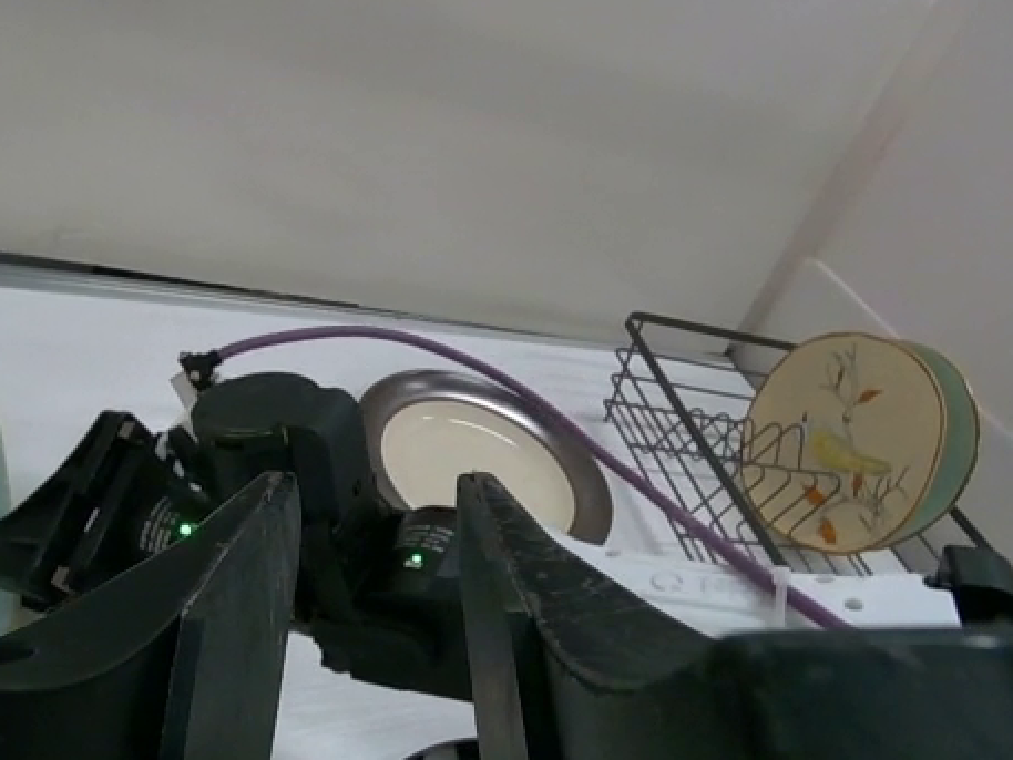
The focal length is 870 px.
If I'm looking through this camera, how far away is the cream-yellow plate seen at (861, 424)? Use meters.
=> 0.745 meters.
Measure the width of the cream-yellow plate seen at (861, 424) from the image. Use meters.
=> 0.198 meters.
